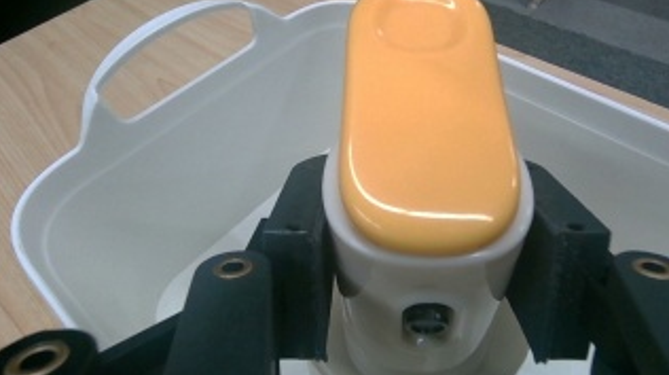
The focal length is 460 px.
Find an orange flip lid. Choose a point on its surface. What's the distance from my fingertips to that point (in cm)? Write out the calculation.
Where the fingertips would meet: pixel (410, 187), depth ≈ 11.2 cm
Orange flip lid: pixel (428, 155), depth ≈ 7.2 cm
Ahead = object depth − fingertip depth = 7.2 − 11.2 = -4.0 cm
Right of the fingertips ≈ 0.0 cm
Down from the fingertips ≈ -0.7 cm
Total distance = √(ahead² + right² + down²) = √((-4.0)² + 0.0² + (-0.7)²) = 4.1 cm
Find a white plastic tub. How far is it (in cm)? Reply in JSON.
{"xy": [151, 198], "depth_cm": 20.0}
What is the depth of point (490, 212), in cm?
6.7
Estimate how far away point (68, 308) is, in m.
0.136
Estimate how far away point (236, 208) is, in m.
0.247
